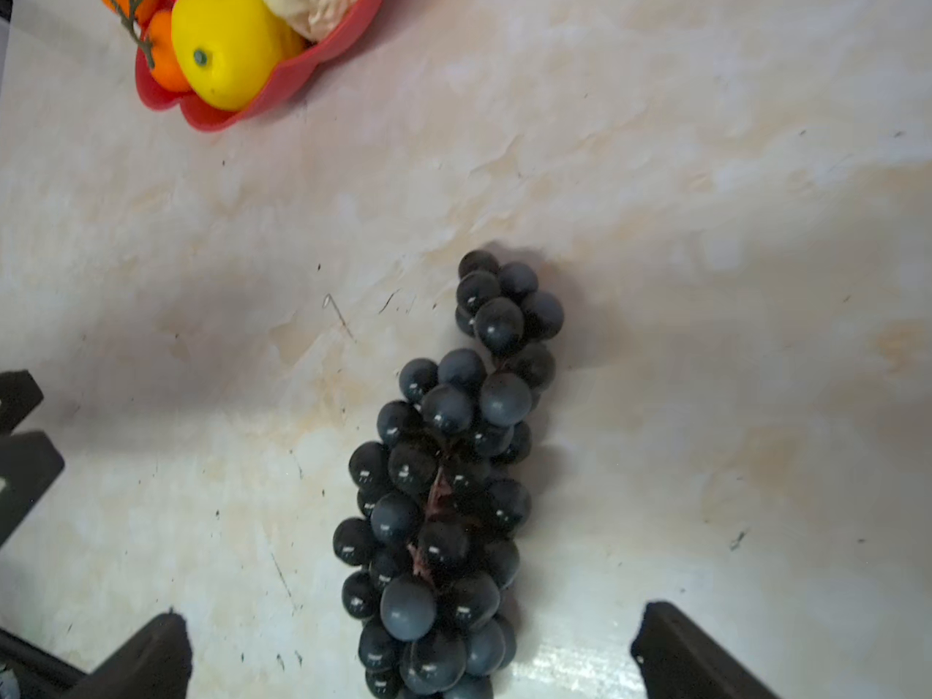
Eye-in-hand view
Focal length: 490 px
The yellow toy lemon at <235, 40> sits 10 in from the gripper's fingertips.
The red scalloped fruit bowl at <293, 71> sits 10 in from the gripper's fingertips.
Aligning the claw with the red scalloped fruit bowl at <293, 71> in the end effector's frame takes 3 in left and 4 in up.
